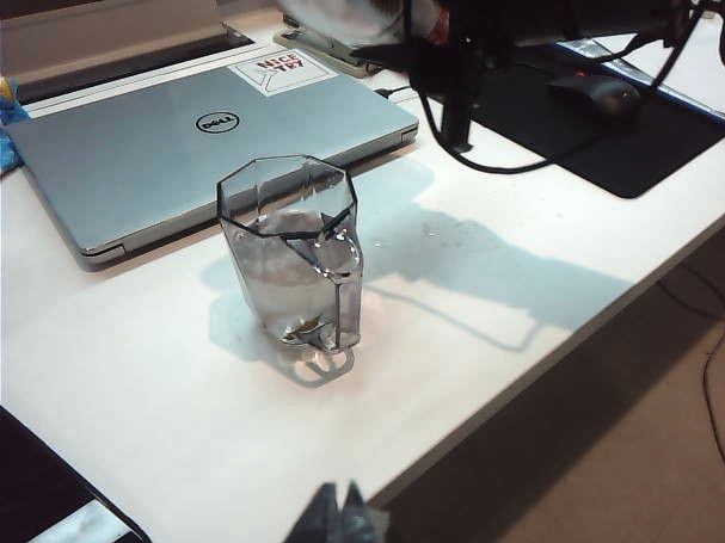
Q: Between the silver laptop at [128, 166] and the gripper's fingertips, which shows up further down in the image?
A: the gripper's fingertips
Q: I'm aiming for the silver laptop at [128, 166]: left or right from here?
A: left
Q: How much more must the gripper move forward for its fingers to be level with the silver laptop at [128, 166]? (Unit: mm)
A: 388
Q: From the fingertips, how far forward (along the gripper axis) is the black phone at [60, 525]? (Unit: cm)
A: 11
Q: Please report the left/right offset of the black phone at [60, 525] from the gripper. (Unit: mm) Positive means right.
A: -154
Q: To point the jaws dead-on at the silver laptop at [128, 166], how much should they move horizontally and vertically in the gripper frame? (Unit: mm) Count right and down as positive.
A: [-219, 55]
